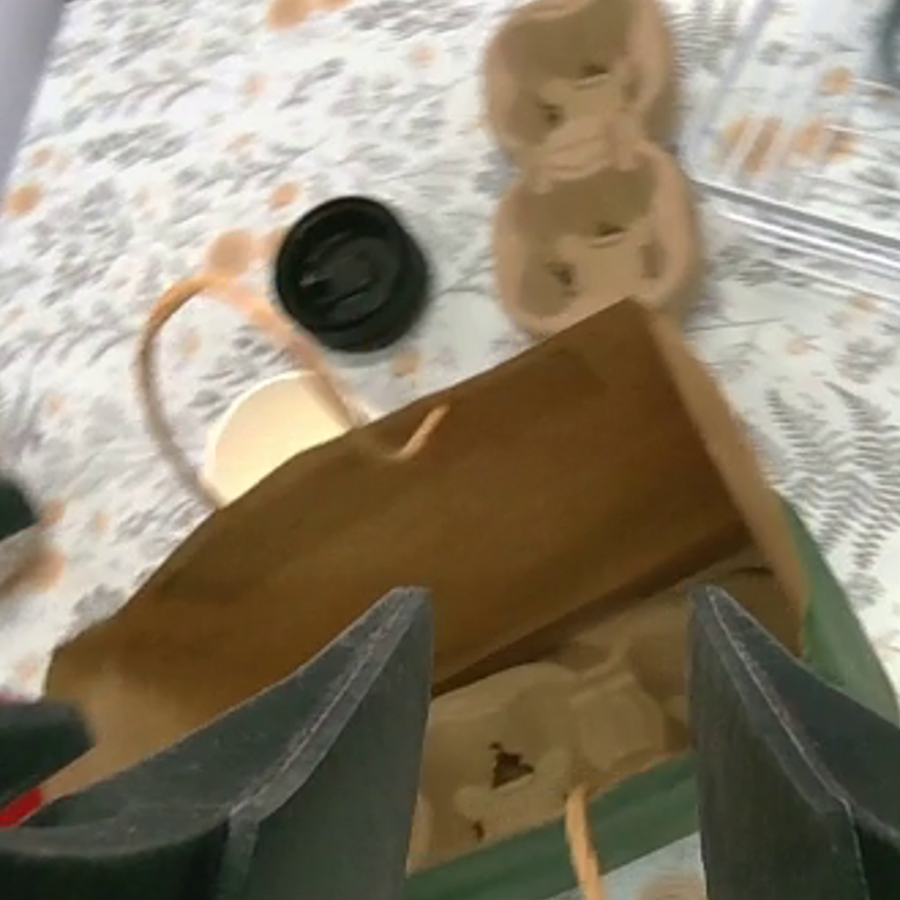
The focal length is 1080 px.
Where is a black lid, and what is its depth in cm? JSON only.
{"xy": [350, 268], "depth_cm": 64.6}
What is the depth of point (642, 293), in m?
0.57
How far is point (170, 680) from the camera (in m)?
0.36
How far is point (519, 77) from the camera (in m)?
0.61
